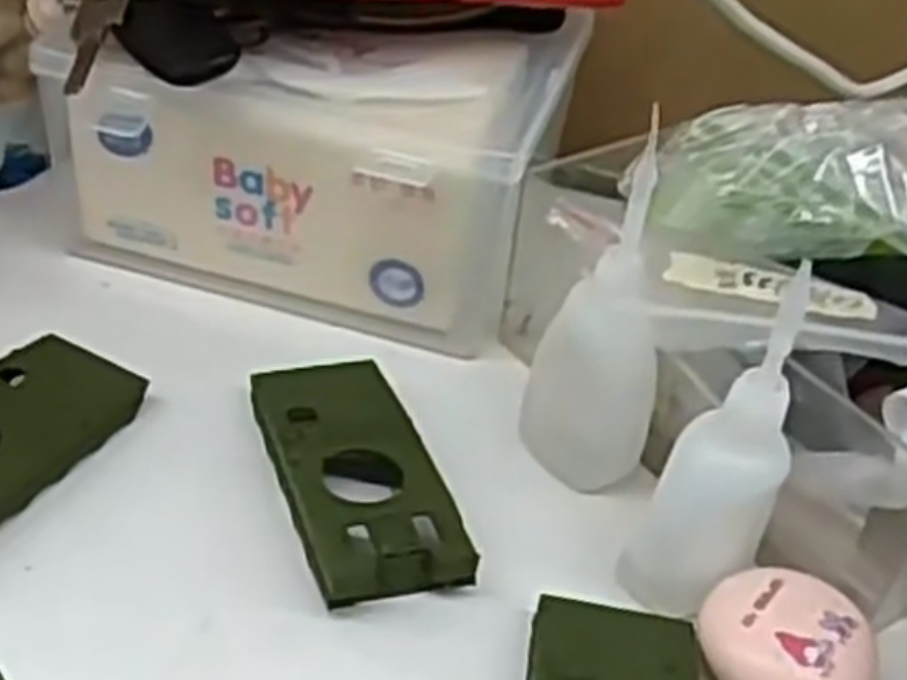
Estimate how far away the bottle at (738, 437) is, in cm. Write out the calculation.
Edge pixels: (811, 265), (648, 608)
True size: about 10.5 cm
Size in pixels = sqrt((811 - 648)^2 + (608 - 265)^2) = 380 px
Focal length: about 1240 px
Distance from the camera = focal length * true size / size in pixels = 1240 * 10.5 / 380 = 34.3 cm
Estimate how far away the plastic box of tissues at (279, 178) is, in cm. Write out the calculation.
Edge pixels: (29, 54), (581, 61)
True size: about 21.0 cm
Size in pixels = sqrt((581 - 29)^2 + (61 - 54)^2) = 552 px
Distance from the camera = focal length * true size / size in pixels = 1240 * 21.0 / 552 = 47.2 cm
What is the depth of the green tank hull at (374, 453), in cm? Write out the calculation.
Edge pixels: (320, 365), (406, 595)
True size: about 7.9 cm
Size in pixels = sqrt((406 - 320)^2 + (595 - 365)^2) = 246 px
Distance from the camera = focal length * true size / size in pixels = 1240 * 7.9 / 246 = 39.8 cm
